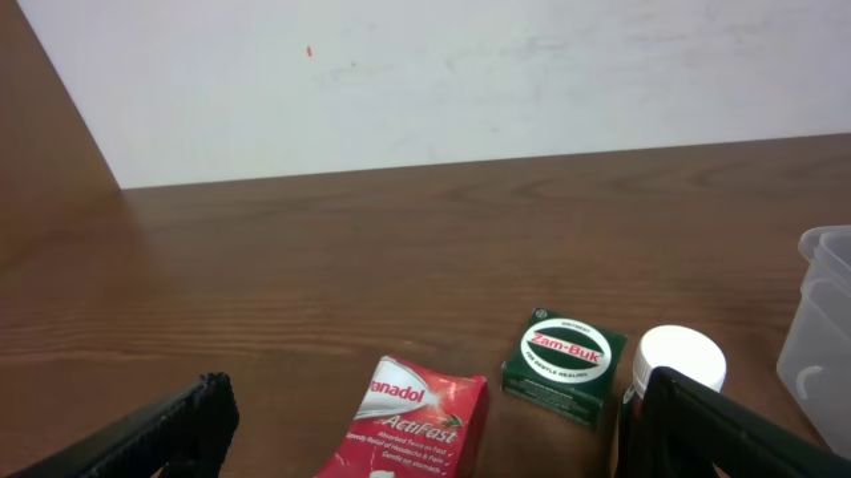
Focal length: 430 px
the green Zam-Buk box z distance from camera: 10.5 inches
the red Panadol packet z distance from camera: 9.1 inches
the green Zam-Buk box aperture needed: 2.3 inches
